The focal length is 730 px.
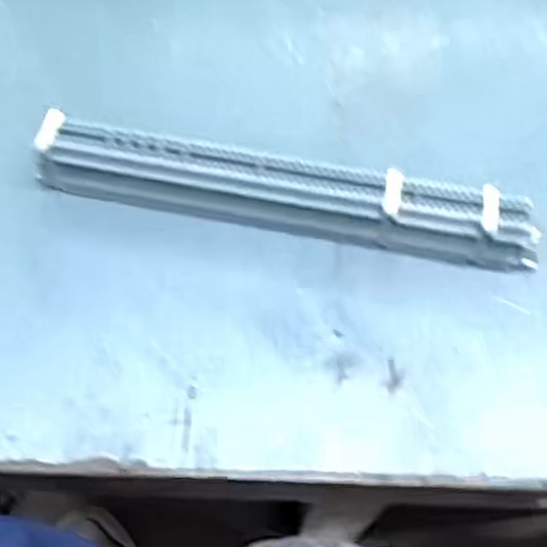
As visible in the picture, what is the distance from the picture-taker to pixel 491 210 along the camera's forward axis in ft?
1.781

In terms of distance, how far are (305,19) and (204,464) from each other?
434mm

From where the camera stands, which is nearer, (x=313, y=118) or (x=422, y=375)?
(x=422, y=375)

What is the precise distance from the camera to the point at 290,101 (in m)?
0.656

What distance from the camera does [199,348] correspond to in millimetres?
524

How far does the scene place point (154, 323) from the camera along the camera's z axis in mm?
532

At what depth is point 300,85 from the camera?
664mm

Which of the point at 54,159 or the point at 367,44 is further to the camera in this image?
the point at 367,44

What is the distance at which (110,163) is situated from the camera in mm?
559

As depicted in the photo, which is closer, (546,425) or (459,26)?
(546,425)

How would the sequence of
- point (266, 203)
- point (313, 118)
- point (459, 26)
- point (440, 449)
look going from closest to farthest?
point (440, 449)
point (266, 203)
point (313, 118)
point (459, 26)

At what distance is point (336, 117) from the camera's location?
0.650m

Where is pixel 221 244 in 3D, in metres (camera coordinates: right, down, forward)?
(-0.040, -0.022, 0.565)

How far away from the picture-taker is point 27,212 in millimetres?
578

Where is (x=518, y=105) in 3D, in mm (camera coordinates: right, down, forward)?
(219, -149, 665)

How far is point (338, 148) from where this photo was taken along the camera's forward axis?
63.4 cm

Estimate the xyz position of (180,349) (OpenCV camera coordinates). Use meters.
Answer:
(-0.067, 0.055, 0.522)

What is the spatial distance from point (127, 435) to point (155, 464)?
0.028 metres

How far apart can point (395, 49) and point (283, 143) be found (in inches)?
6.12

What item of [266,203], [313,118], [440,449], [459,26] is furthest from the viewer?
[459,26]

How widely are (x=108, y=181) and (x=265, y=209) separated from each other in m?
0.123

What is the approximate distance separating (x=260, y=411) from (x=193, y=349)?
0.066 m

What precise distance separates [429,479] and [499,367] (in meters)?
0.104
